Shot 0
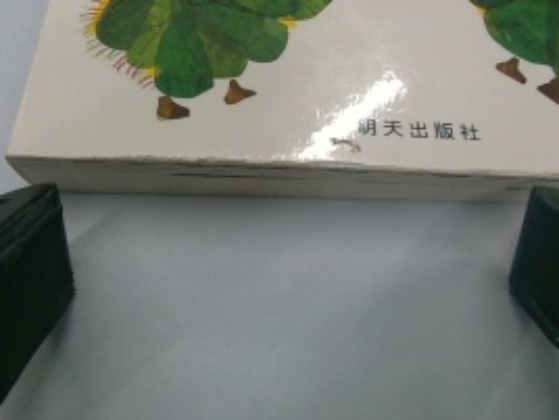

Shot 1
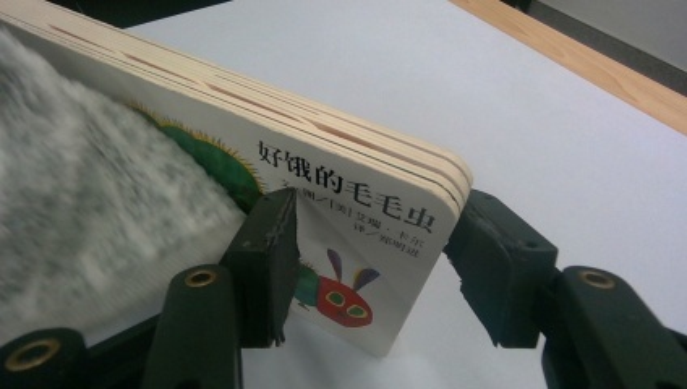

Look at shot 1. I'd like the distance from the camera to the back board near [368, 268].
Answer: 4.2 inches.
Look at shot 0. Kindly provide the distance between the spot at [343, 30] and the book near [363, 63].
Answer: 0.4 inches.
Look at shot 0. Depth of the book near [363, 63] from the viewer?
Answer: 4.0 inches.
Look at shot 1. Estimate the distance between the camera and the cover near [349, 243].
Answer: 3.9 inches.
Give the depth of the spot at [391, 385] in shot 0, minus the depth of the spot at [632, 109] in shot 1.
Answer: -8.3 inches.
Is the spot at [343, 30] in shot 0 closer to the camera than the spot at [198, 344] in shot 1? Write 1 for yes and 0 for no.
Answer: 0
